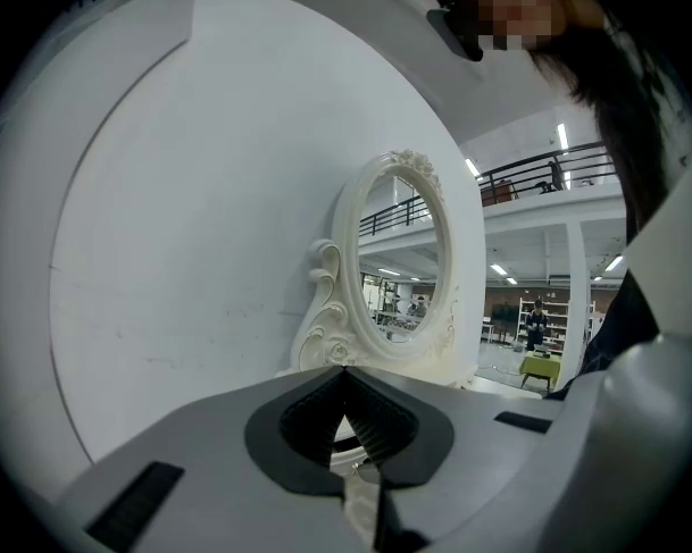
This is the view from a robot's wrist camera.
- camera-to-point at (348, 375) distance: 98mm
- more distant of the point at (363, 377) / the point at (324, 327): The point at (324, 327)
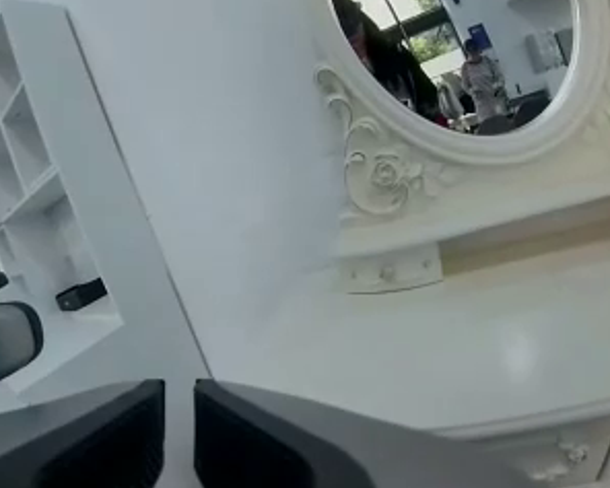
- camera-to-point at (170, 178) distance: 859mm
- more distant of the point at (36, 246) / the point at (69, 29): The point at (36, 246)
